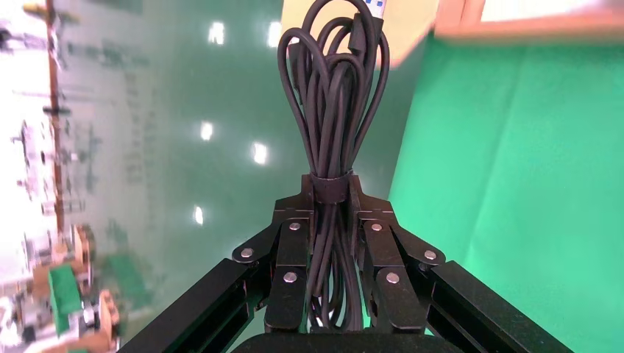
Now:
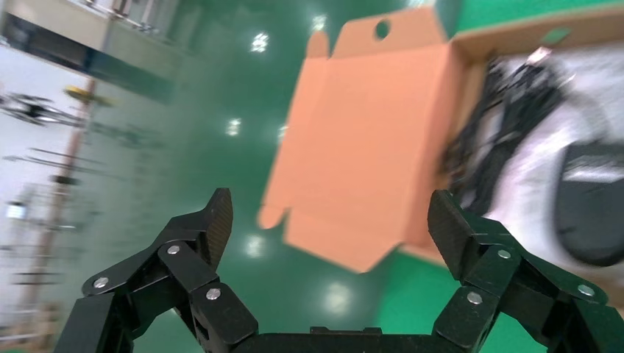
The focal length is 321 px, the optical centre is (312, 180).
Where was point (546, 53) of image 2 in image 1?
out of view
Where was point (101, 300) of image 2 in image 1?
on the gripper
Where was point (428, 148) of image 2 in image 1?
out of view
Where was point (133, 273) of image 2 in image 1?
on the gripper
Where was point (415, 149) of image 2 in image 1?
out of view
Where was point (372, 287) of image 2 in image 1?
[404, 95]
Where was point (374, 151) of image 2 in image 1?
out of view
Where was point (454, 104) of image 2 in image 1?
out of view
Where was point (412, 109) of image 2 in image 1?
out of view
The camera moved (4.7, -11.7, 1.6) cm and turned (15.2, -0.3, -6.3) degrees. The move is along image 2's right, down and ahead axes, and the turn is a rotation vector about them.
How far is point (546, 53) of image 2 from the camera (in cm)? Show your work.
In image 1: out of view, so can't triangulate
Depth by eye ≈ 30.5 cm
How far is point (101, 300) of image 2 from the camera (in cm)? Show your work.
In image 1: it moves with the camera, so can't triangulate
Depth by eye ≈ 8.6 cm
